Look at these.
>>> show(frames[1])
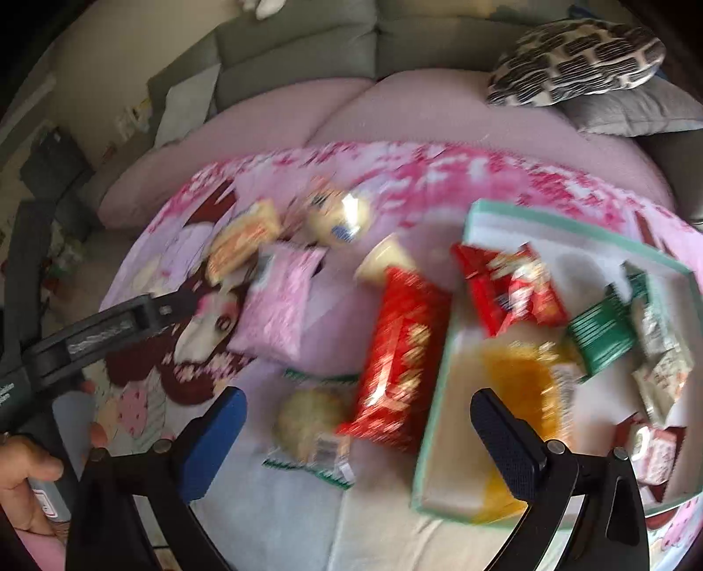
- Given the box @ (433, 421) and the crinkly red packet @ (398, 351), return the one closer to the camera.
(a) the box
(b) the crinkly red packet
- (a)
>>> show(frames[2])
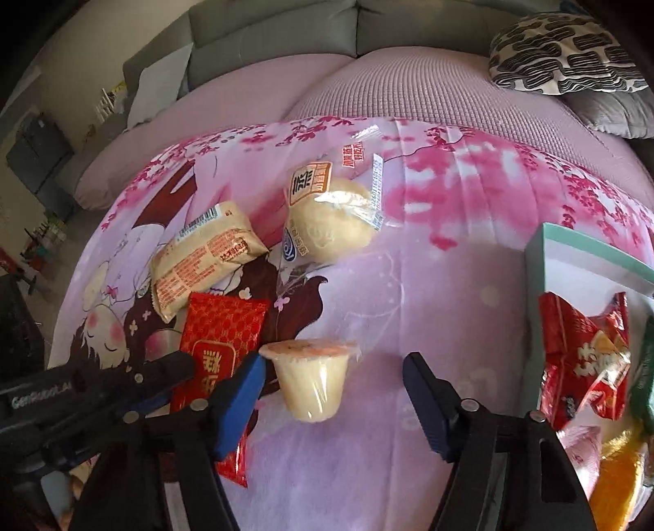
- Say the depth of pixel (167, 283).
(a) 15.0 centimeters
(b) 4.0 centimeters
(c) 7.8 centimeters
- (a)
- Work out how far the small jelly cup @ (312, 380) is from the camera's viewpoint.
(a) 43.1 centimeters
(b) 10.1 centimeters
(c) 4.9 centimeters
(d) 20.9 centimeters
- (b)
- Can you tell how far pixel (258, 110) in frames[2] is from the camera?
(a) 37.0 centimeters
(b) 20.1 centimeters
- (a)
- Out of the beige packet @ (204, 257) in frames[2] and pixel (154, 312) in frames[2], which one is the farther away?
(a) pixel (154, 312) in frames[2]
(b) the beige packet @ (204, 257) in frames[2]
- (a)
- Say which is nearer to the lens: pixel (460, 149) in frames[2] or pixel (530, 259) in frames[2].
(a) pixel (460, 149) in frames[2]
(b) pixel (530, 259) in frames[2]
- (b)
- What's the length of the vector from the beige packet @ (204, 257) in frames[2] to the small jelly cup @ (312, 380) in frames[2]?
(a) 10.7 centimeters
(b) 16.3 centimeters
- (a)
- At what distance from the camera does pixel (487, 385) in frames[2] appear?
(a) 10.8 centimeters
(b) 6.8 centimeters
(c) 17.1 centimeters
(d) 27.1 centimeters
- (a)
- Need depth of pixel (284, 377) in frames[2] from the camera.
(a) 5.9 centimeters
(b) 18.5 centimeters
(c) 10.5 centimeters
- (c)
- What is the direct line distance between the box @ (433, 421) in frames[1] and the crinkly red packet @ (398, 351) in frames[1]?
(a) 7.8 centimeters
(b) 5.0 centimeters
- (b)
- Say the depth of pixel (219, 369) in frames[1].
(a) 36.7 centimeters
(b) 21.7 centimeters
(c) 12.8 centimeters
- (b)
